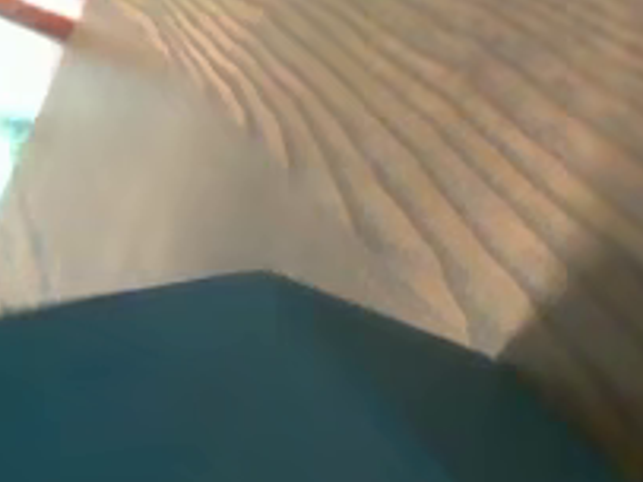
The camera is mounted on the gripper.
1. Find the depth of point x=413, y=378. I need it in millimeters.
254 millimeters
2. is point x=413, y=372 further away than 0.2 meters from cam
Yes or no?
Yes
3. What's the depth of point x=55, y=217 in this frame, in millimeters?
765 millimeters
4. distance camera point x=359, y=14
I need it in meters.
0.450 meters
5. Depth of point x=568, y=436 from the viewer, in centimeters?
26.8 centimeters
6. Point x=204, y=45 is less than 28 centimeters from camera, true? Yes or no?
No
